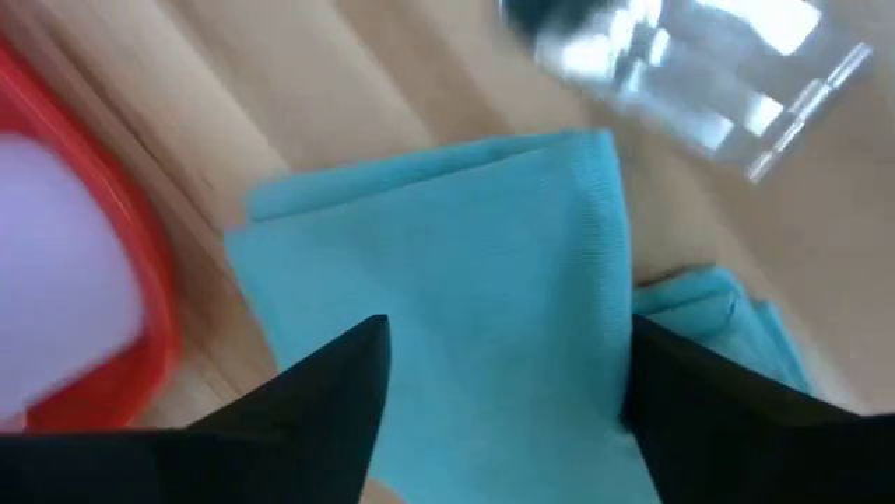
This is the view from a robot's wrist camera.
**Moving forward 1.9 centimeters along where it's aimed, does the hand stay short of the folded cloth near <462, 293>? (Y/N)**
N

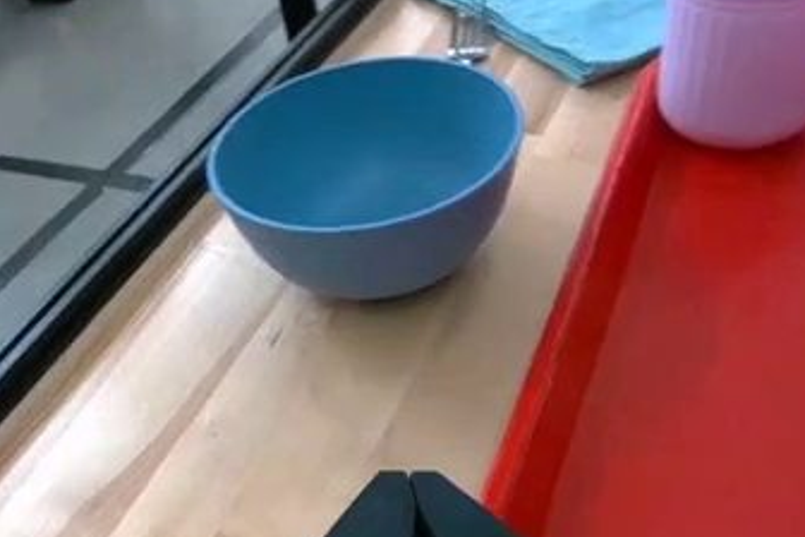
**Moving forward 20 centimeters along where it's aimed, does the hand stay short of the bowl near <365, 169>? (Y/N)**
Y

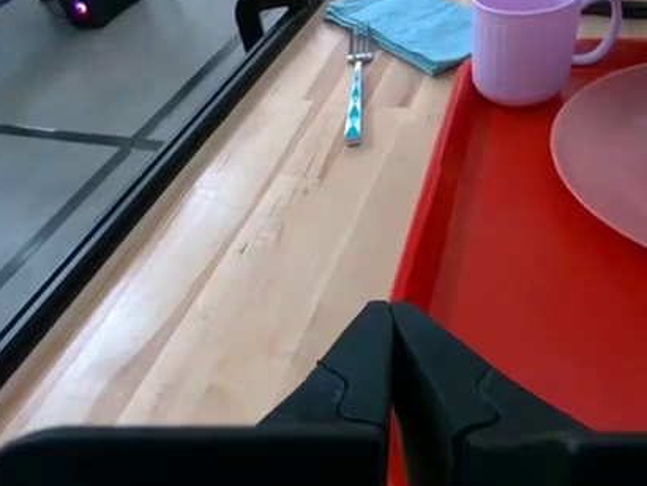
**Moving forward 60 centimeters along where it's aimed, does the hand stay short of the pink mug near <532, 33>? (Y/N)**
N

